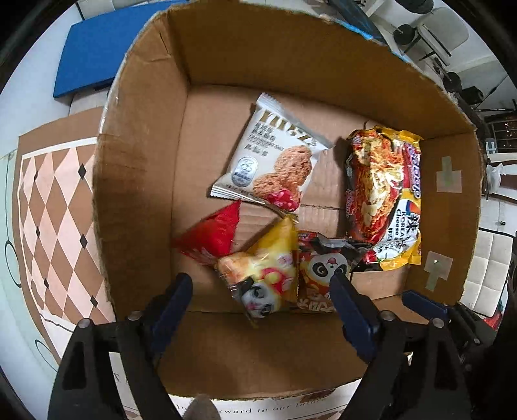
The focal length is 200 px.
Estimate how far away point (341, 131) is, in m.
0.190
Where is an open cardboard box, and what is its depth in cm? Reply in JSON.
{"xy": [139, 168], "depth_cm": 10.4}
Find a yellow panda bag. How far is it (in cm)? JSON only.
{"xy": [261, 275], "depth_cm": 14.9}
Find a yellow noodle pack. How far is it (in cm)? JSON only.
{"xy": [384, 200], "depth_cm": 16.5}
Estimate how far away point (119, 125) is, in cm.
7.4
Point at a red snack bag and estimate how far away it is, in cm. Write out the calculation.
Position in the image: (210, 237)
Edges: (203, 218), (228, 254)
Span in the image = √((228 - 203)² + (254 - 218)²) = 44 px
Physical span ≈ 3.6 cm
Distance = focal length × physical span / span in the image = 200 × 3.6 / 44 = 16.4 cm
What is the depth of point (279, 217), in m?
0.191
